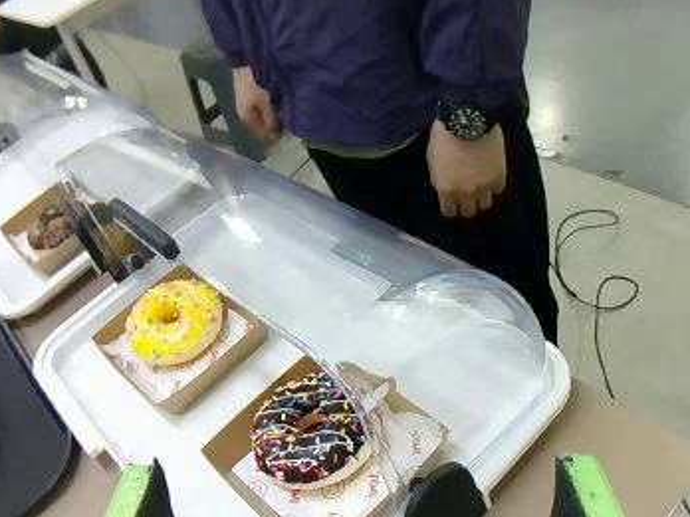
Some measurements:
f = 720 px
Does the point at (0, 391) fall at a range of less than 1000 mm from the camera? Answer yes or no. yes
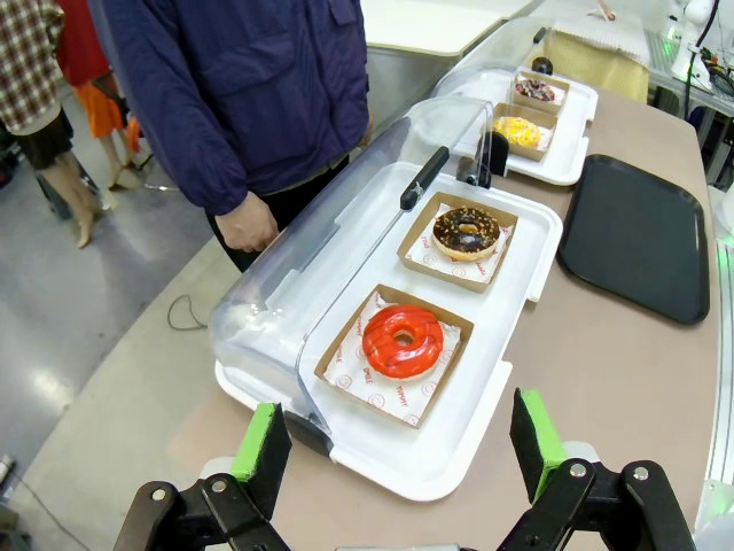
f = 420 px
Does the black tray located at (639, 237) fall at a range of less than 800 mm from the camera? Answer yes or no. yes
